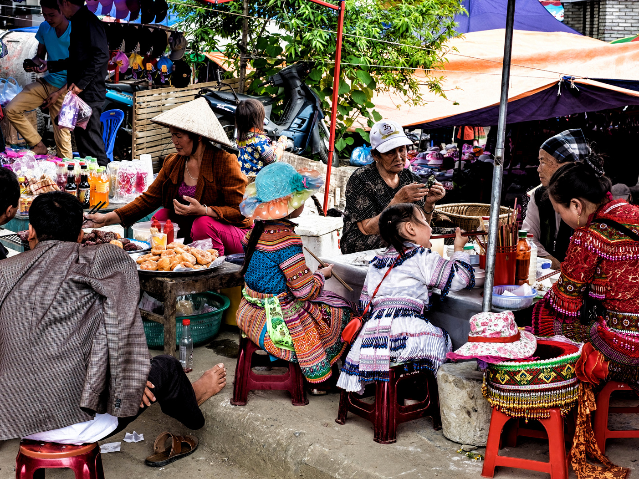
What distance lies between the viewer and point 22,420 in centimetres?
243

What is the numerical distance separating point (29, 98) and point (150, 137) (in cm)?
141

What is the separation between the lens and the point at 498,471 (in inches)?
106

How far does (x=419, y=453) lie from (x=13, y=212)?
229 centimetres

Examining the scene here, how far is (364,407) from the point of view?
10.3ft

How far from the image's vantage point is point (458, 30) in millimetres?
15242

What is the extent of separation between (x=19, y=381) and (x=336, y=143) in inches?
275

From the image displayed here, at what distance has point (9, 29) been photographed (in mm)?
11887

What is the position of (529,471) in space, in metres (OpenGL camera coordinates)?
(0.89, -0.98, -2.72)

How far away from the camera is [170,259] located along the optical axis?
12.2ft

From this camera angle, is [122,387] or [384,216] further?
[384,216]

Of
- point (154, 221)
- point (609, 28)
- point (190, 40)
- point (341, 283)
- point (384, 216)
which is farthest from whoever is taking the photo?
point (609, 28)

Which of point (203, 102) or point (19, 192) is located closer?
point (19, 192)

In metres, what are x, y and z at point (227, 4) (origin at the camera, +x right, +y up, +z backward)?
(-1.31, 3.35, -9.17)

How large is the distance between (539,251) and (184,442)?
7.91ft

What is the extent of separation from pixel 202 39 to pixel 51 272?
310 inches

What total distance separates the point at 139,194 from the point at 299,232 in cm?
169

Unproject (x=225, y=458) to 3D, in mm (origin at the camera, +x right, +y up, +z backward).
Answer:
(-489, -1141, -3357)

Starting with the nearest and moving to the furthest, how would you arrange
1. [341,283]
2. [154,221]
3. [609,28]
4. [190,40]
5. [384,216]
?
[384,216] → [341,283] → [154,221] → [190,40] → [609,28]

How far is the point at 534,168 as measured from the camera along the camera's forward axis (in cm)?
886

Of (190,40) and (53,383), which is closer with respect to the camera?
(53,383)

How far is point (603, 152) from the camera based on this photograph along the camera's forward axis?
27.6 ft

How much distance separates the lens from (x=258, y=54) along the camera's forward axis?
9.15m
